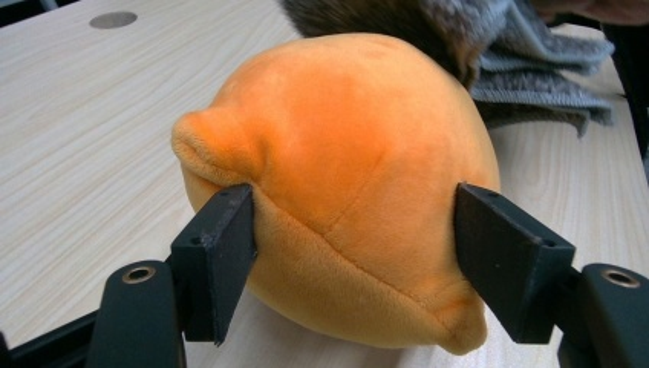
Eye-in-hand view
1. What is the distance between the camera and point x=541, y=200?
208 millimetres.
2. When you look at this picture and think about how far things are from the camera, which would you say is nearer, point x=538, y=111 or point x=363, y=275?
Point x=363, y=275.
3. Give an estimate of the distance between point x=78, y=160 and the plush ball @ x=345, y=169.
223 millimetres.
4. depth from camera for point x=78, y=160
224 millimetres.
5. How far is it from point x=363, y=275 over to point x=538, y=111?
145 millimetres.
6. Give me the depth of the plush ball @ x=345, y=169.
82 millimetres.
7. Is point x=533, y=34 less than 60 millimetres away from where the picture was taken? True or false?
False.
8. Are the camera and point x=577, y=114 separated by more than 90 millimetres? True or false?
True.
